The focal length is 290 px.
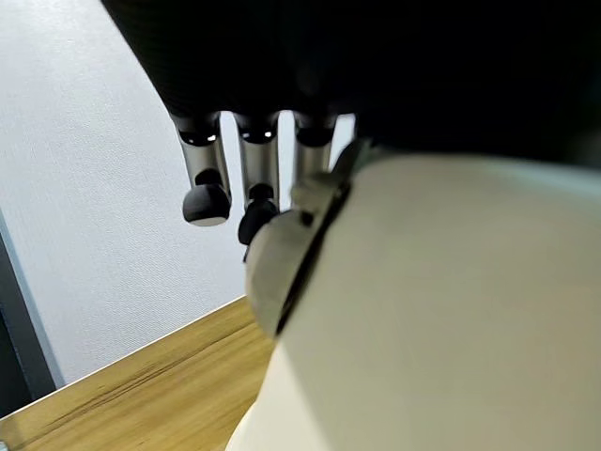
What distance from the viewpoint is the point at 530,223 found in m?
0.07

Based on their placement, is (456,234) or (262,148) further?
(262,148)

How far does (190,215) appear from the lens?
14.5 cm

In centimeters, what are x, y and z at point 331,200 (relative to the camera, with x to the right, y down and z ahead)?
(0.7, -1.2, 8.0)

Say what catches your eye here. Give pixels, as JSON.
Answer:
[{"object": "pale wall", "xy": [84, 188]}]

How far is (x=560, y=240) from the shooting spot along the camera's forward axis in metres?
0.07

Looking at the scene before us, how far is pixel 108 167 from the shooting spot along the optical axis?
493 mm

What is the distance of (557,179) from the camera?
61 mm

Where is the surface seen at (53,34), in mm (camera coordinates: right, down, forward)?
(-401, -335, 456)

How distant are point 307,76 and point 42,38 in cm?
64.1

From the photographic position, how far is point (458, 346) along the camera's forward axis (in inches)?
3.11

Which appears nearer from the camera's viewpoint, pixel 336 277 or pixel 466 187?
pixel 466 187

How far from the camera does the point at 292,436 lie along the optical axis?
0.366ft

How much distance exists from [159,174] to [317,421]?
515 mm

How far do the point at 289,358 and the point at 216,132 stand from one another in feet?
0.31

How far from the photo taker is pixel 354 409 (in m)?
0.10

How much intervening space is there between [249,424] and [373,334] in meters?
0.09

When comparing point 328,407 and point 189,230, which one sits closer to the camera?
point 328,407
